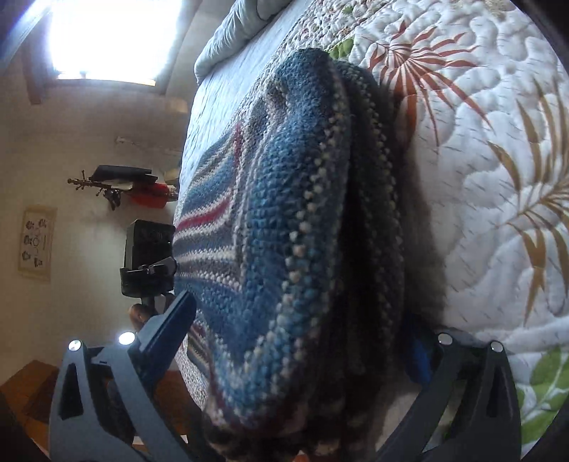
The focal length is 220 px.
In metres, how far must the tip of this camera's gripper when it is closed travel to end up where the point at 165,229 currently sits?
0.220

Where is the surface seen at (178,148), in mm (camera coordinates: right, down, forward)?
(-1448, -1139, 2518)

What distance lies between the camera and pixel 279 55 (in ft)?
1.064

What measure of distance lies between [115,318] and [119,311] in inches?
3.97

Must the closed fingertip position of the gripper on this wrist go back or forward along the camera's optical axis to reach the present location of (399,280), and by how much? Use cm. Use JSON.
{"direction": "back", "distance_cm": 4.1}

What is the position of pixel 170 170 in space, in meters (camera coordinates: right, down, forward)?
(-1.513, -0.831, 2.486)

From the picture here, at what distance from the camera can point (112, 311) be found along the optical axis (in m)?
1.759

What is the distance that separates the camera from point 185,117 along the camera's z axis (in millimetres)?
2050

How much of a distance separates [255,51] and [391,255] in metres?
0.689

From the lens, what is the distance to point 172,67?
1.371 metres

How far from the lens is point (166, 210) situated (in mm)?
2344

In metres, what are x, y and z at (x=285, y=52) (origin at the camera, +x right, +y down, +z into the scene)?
(-0.002, -0.334, 0.300)

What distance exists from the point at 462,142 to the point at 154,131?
2.907 metres

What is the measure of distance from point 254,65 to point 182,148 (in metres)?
2.534

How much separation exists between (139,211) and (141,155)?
2.437ft

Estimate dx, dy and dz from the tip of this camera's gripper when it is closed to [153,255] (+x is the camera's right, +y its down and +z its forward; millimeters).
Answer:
(-170, -9, 112)

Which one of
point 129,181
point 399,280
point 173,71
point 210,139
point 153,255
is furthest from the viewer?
point 129,181

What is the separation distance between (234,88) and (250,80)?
14.8 centimetres

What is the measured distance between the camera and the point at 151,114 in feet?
6.096

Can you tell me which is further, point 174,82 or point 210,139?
point 174,82

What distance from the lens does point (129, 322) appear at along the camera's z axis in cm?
184.7

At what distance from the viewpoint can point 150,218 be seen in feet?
7.295

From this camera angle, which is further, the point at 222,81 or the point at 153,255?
the point at 222,81

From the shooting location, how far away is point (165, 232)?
0.264 metres

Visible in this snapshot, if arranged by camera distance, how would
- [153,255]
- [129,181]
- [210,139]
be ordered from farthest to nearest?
[129,181]
[210,139]
[153,255]

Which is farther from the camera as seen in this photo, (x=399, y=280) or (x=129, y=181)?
(x=129, y=181)
